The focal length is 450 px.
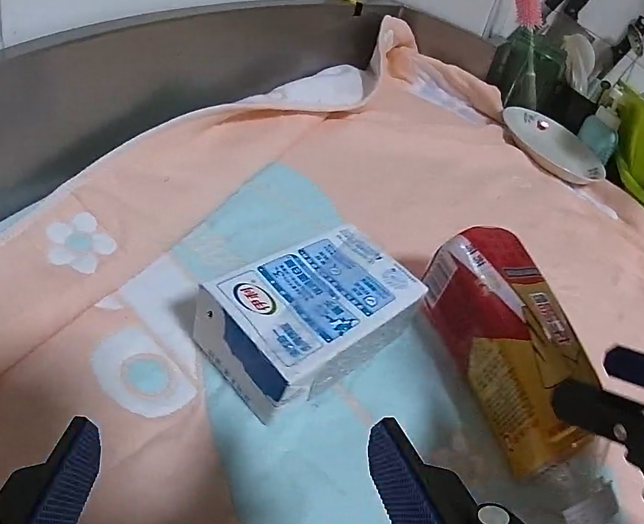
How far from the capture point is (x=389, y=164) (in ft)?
1.409

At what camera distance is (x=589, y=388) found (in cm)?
16.7

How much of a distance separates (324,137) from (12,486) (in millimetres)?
405

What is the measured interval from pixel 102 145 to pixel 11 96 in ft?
0.292

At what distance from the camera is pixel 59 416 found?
171 millimetres

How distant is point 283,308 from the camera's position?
20.2 cm

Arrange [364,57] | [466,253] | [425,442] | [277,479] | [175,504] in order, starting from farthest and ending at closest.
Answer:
[364,57]
[466,253]
[425,442]
[277,479]
[175,504]

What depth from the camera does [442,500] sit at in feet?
0.261

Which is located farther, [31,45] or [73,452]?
[31,45]

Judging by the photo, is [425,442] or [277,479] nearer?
[277,479]

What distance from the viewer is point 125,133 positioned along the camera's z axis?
0.298 m

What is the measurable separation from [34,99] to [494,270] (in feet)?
0.907

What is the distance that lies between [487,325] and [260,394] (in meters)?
0.122

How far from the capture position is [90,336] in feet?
0.680

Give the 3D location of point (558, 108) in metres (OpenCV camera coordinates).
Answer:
(0.440, -0.282, 0.713)

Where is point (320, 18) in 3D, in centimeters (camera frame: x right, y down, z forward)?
(1.0, -27.7, 46.6)

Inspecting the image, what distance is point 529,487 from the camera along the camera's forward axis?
21.7cm

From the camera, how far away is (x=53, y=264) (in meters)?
0.214

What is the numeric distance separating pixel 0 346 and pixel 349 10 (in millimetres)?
532

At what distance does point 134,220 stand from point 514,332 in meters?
0.224

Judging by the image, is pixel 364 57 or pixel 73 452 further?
pixel 364 57

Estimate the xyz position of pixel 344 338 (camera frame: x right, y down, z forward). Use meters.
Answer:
(0.010, 0.033, 0.199)

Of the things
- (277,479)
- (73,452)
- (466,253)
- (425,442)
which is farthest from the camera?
(466,253)
